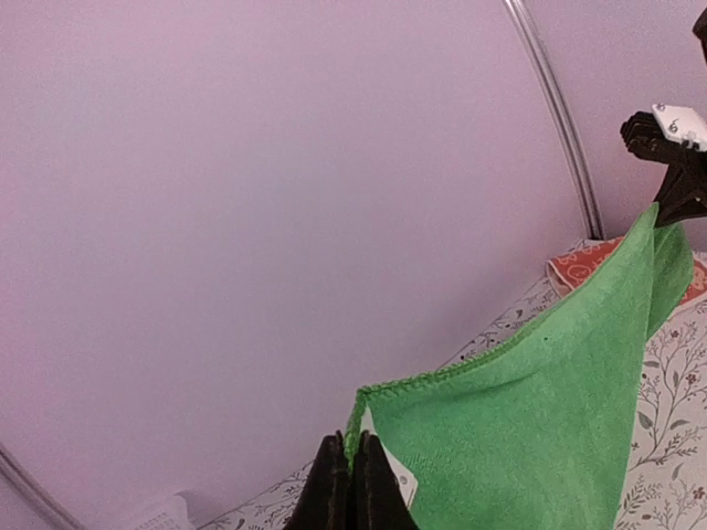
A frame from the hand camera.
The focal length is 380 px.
1. How far back from the lens is the surface at (305,390)? No need to be exact. Tell me briefly.
About 21 inches from the camera.
2. What's the distance to the surface at (243,367) from the camera position? No need to be exact. Tell me briefly.
The camera is 20 inches from the surface at (243,367).
3. Tell me the depth offset from the surface at (641,154) to the surface at (133,359). No need to be exact. Tell me briefly.
by 9 inches
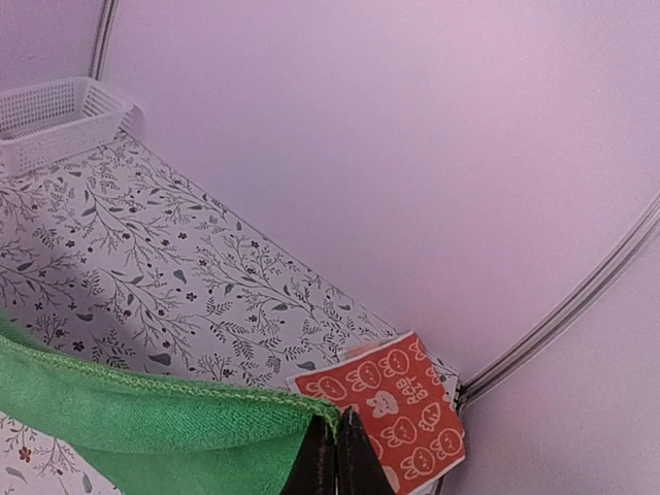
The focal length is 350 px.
4. How far back from the lens is the surface at (291,250)? No need to be exact. Tell me briefly.
About 28 inches from the camera.
5. What's the distance to the surface at (380,90) from the camera position? No need to be exact. Tell me briefly.
The camera is 20 inches from the surface at (380,90).
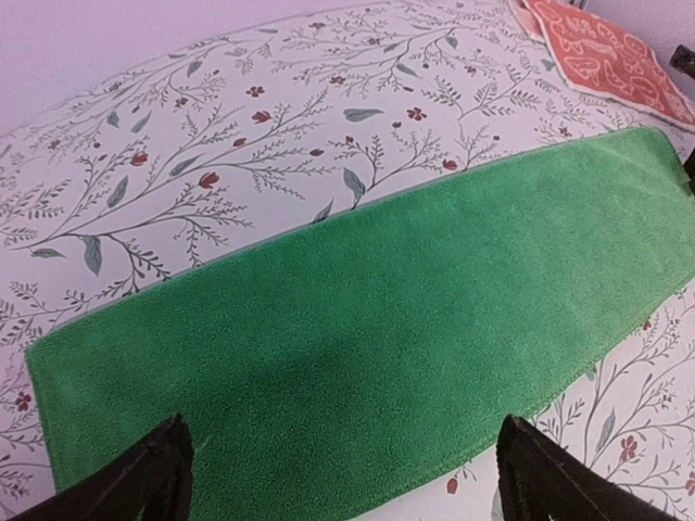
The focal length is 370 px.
6. How far back from the lens is the surface at (275,353)? No need to be exact. Tell me briefly.
About 7 inches from the camera.
7. What's the distance to the surface at (176,225) from the camera position? No need to be exact. Tell me briefly.
The camera is 9 inches from the surface at (176,225).
